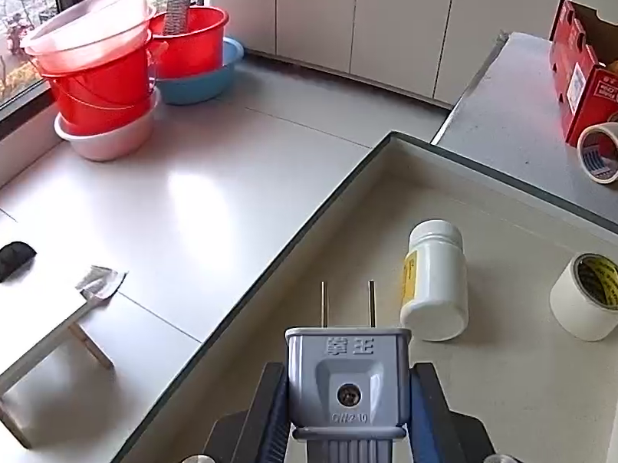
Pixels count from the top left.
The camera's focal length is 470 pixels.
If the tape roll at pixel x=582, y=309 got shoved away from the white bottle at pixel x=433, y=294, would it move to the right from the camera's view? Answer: yes
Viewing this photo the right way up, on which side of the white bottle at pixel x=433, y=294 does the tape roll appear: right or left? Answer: right
